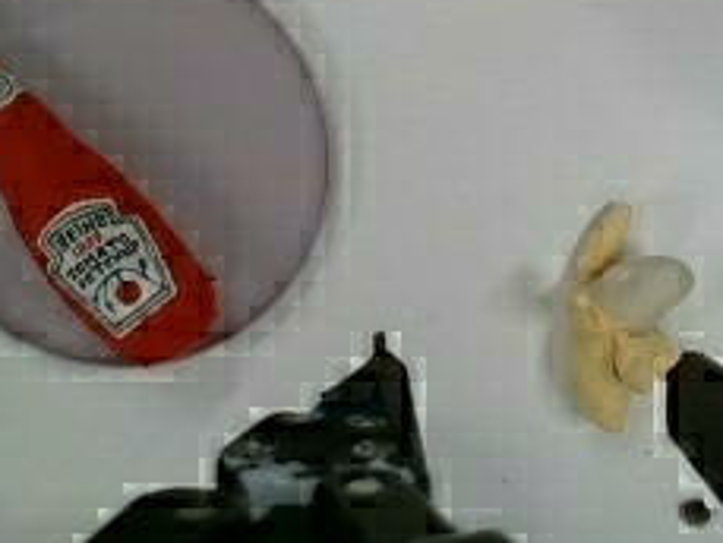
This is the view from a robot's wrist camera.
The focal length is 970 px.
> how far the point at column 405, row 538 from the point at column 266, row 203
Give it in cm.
~47.0 centimetres.
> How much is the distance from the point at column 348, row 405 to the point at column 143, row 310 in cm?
~39.6 centimetres.
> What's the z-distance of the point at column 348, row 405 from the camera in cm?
~14.0 centimetres.
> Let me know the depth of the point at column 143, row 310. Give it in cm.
~52.0 centimetres.
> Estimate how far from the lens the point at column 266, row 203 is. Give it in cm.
~56.1 centimetres.
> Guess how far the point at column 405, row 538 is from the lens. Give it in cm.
~9.9 centimetres.
